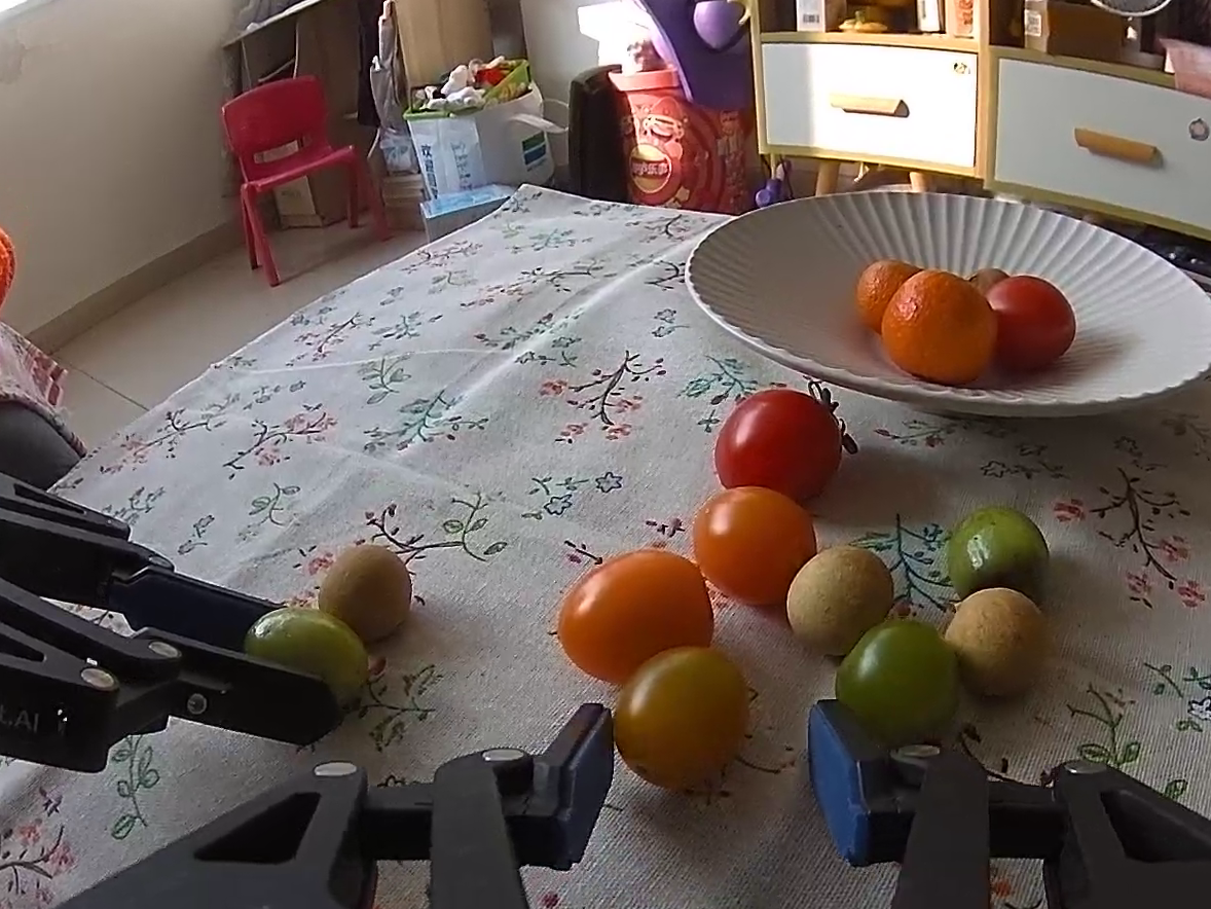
### What does the yellow-green tomato near [683, 708] measure across in centimeters? Return JSON.
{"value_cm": 3.0}

### Which one is farther, camera-wise: the yellow-green tomato near [683, 708] or the white ribbed plate? Return JSON.
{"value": "white ribbed plate"}

### Estimate the distance from the camera to the green fruit near [900, 677]. Report lengths in centimeters. Return JSON.
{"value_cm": 15.2}

